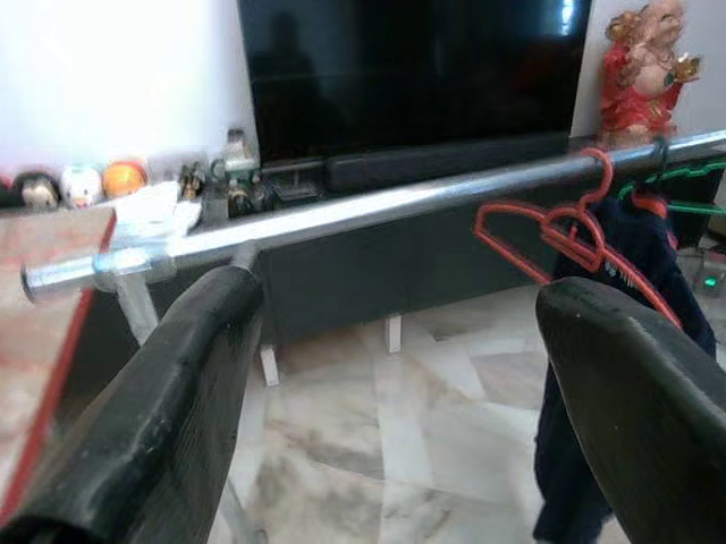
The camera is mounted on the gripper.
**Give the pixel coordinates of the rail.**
(374, 209)

